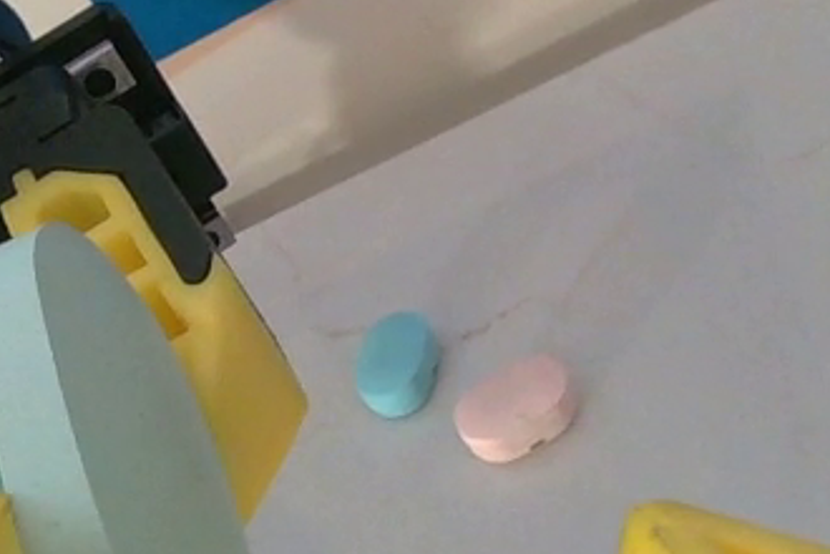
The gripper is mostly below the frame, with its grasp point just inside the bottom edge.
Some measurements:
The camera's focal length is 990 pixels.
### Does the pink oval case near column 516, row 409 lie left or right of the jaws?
right

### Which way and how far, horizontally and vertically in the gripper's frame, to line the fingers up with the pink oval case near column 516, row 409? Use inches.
3.7 to the right / 9.2 down

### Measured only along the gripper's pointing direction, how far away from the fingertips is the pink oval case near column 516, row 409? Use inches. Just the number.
12.2

